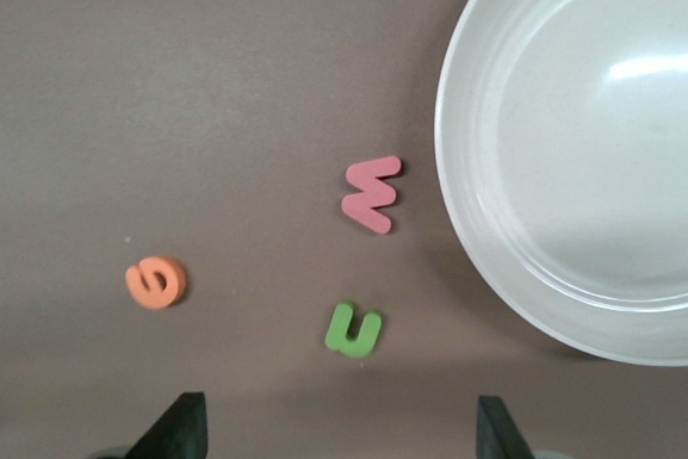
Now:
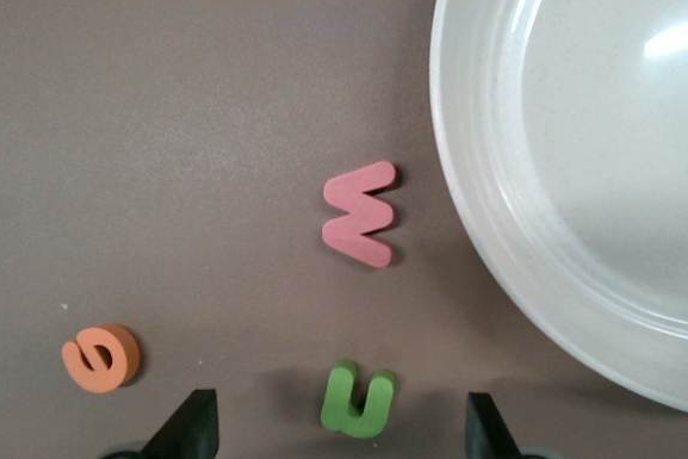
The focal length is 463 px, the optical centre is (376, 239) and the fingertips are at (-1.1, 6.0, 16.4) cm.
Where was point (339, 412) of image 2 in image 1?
[339, 337]
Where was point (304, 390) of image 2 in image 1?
[314, 318]
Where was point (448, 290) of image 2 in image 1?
[429, 255]
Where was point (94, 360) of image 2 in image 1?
[152, 283]
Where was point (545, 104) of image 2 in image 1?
[514, 128]
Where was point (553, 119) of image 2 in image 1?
[518, 141]
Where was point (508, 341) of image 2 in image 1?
[468, 294]
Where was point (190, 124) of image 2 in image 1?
[244, 108]
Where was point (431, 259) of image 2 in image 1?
[419, 230]
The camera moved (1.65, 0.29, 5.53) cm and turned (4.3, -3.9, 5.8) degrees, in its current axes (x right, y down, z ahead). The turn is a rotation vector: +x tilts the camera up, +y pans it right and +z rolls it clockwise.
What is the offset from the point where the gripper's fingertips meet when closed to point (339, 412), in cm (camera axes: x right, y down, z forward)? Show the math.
In image 1: (339, 337)
Lens distortion: small
Corrected for the turn = (339, 337) rotated by (-4.3, 3.9, -5.8) degrees = (382, 375)
Parallax in x = 382 - 339 = 43 px
Pixels from centre = 382 - 376 = 6 px
Depth = (focal length * move right - pixels from centre * move ahead) / parallax = (463 * 1.65 - 6 * 5.53) / 43 = (763.95 - 33.18) / 43 = 730.77 / 43 = 17.0 cm
Right of the camera = (x - centre x) * depth / focal length = (339 - 376) * 17.0 / 463 = -1.4 cm
Down from the camera = (y - centre y) * depth / focal length = (412 - 239) * 17.0 / 463 = 6.4 cm
From the fingertips = (right, down, depth) - fingertips = (-1.4, 6.4, 17.0) - (-1.1, 6.0, 16.4) = (-0.3, 0.4, 0.6) cm
Between the fingers? maybe
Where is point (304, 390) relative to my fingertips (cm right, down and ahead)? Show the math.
In image 1: (314, 318)
Lens distortion: small
Corrected for the turn = (314, 318) rotated by (-4.3, 3.9, -5.8) degrees = (355, 358)
Parallax in x = 355 - 304 = 51 px
Pixels from centre = 355 - 376 = -21 px
Depth = (focal length * move right - pixels from centre * move ahead) / parallax = (463 * 1.65 - (-21) * 5.53) / 51 = (763.95 - (-116.13)) / 51 = 880.08 / 51 = 17.3 cm
Right of the camera = (x - centre x) * depth / focal length = (304 - 376) * 17.3 / 463 = -2.7 cm
Down from the camera = (y - centre y) * depth / focal length = (390 - 239) * 17.3 / 463 = 5.6 cm
From the fingertips = (right, down, depth) - fingertips = (-2.7, 5.6, 17.3) - (-1.1, 6.0, 16.4) = (-1.6, -0.4, 0.9) cm
Between the fingers? maybe
